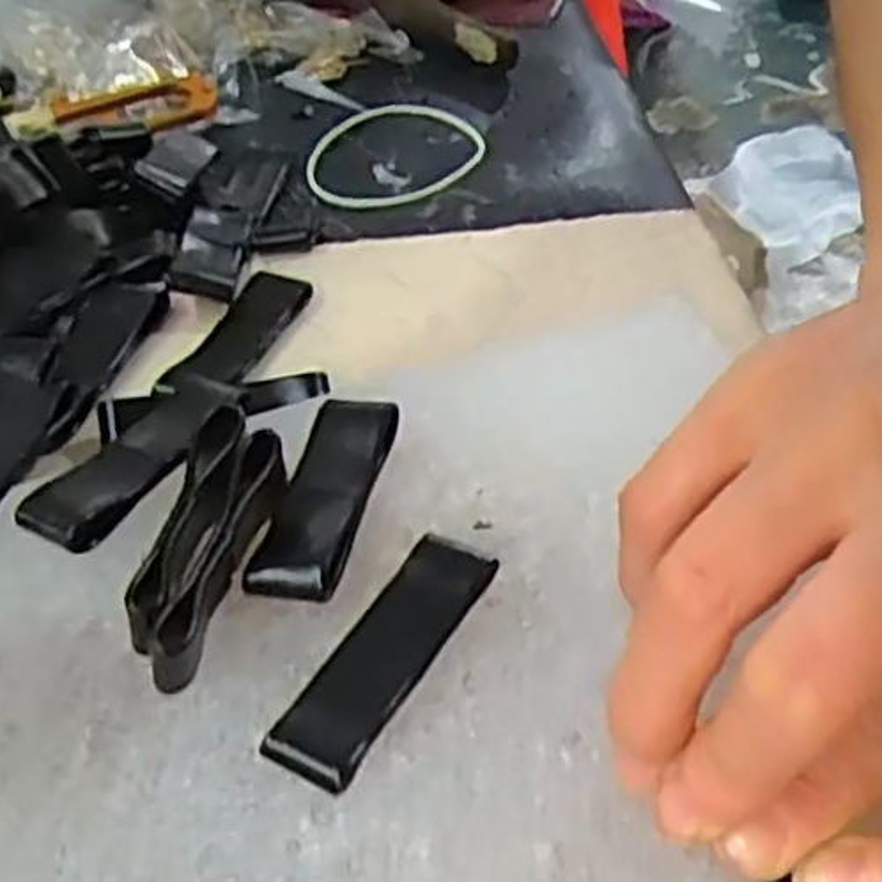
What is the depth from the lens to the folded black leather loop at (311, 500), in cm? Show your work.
Edge pixels: (372, 402), (281, 598)
Physical size across the view ~ 4.7 cm
Size in the image = sqrt((372 - 281)**2 + (598 - 402)**2) = 216 px
Focal length ~ 1060 px
Depth = focal length * physical size / size in the image = 1060 * 4.7 / 216 = 23.1 cm
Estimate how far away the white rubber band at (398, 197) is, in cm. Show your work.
Edge pixels: (304, 175), (485, 140)
Physical size across the view ~ 6.9 cm
Size in the image = sqrt((485 - 304)**2 + (175 - 140)**2) = 184 px
Depth = focal length * physical size / size in the image = 1060 * 6.9 / 184 = 39.8 cm
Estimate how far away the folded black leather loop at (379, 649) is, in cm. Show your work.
Edge pixels: (458, 546), (297, 775)
Physical size across the view ~ 5.4 cm
Size in the image = sqrt((458 - 297)**2 + (775 - 546)**2) = 280 px
Depth = focal length * physical size / size in the image = 1060 * 5.4 / 280 = 20.4 cm
